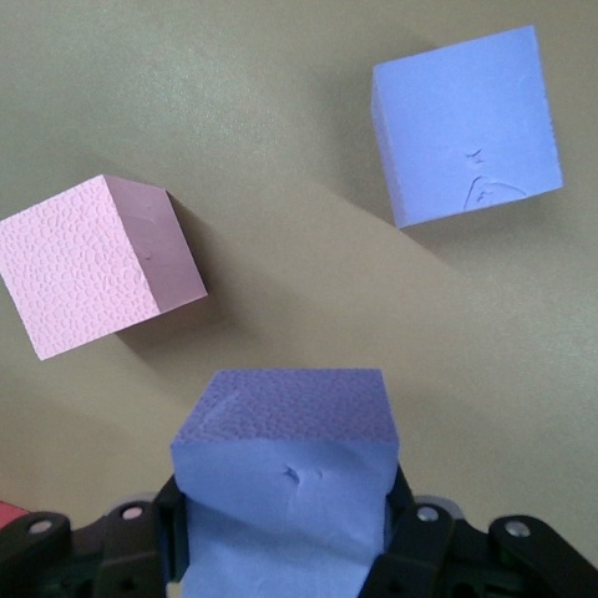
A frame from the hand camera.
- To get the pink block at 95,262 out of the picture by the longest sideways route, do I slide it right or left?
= right
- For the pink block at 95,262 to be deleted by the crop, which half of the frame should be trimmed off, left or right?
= left
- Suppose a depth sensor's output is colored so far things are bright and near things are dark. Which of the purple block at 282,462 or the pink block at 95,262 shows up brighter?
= the pink block
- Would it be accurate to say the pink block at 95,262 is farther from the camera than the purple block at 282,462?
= yes
